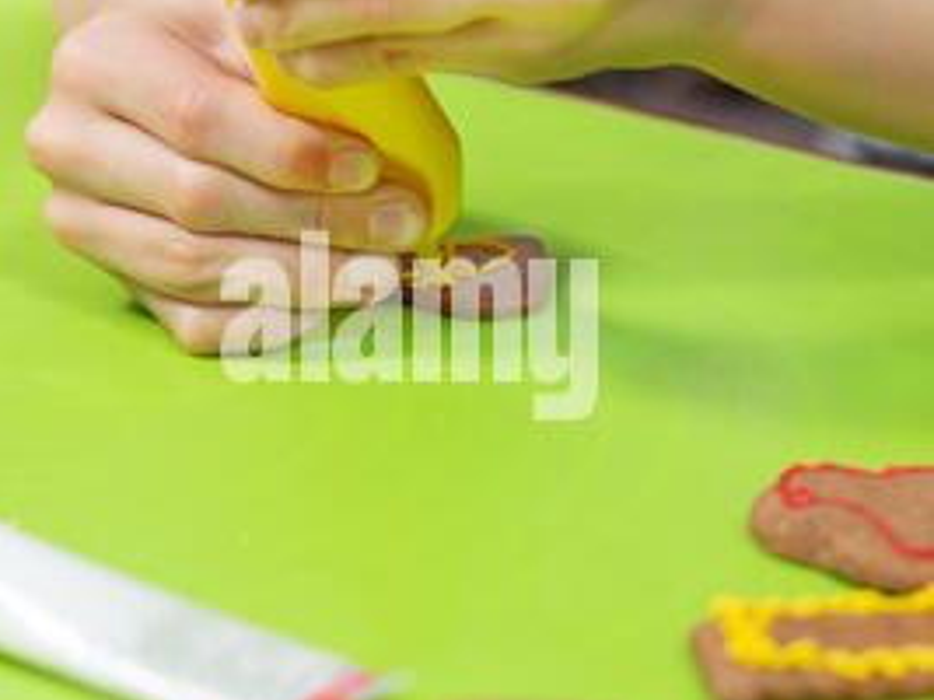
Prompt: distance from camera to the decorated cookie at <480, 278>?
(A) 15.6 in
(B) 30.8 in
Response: B

